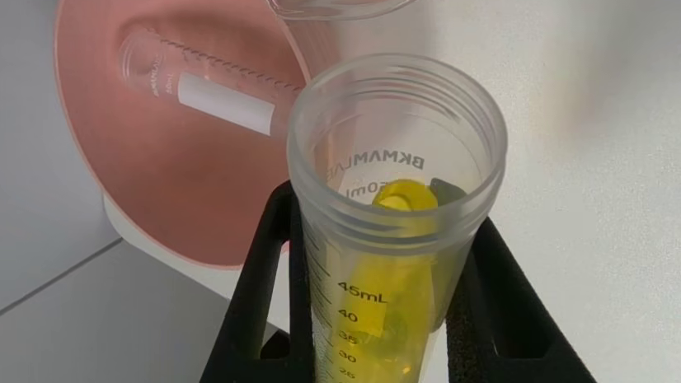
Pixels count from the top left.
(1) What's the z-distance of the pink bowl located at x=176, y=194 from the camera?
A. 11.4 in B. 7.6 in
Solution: A
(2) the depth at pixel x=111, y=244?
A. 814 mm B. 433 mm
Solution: B
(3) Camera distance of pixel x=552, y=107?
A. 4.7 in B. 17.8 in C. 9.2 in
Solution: C
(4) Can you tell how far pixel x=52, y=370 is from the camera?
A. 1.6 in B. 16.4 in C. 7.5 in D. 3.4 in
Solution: B
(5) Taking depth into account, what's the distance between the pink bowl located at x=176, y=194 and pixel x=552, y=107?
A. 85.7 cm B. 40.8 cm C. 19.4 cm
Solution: C
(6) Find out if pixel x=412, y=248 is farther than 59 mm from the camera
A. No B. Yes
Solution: B
